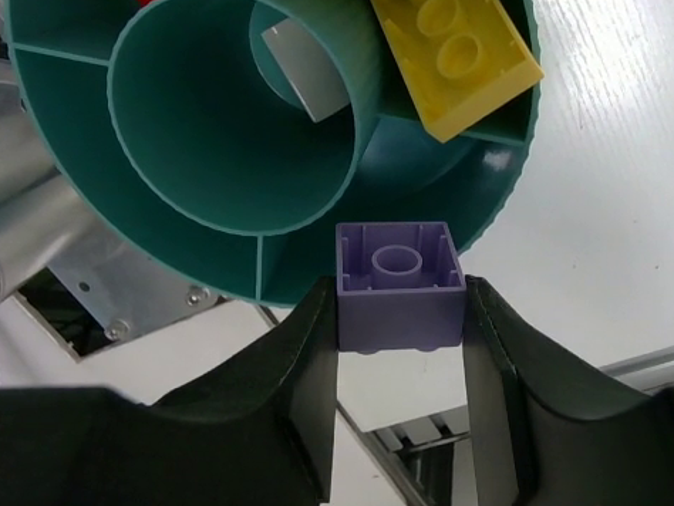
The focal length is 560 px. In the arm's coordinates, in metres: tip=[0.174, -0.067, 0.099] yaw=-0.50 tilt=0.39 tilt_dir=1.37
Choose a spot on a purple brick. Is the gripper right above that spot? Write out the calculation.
Purple brick: at (400, 283)
Spot straight below the gripper: (402, 294)
Error right in the image ≈ 0.001 m
Error up in the image ≈ 0.009 m
Image right, in the arm's axes = (cos(yaw), sin(yaw)) = (cos(-0.50), sin(-0.50)) = (0.878, -0.479)
Image up, in the arm's axes = (-sin(yaw), cos(yaw)) = (0.479, 0.878)
Move = error right × image right + error up × image up = 0.001 × (0.878, -0.479) + 0.009 × (0.479, 0.878) = (0.005, 0.007) m
Goal = tip + move = (0.174, -0.067) + (0.005, 0.007) = (0.179, -0.060) m
Distance to move = √(0.005² + 0.007²) = 0.009 m
Lined up (within 0.02 m)? 0.009 < 0.02, so yes
